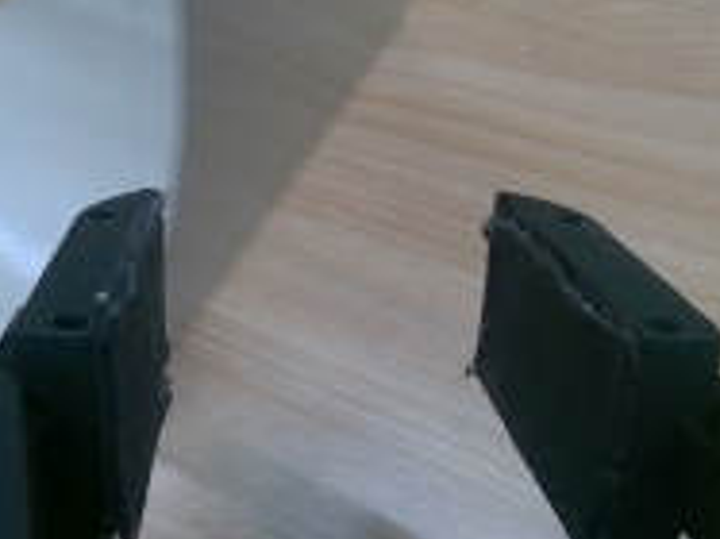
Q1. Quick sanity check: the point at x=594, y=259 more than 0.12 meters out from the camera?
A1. no

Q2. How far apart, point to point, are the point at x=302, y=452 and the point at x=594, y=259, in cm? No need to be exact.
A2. 6

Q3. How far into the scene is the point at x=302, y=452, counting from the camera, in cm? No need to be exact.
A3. 13

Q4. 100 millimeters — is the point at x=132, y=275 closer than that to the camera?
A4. yes

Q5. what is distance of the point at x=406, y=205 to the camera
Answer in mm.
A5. 168

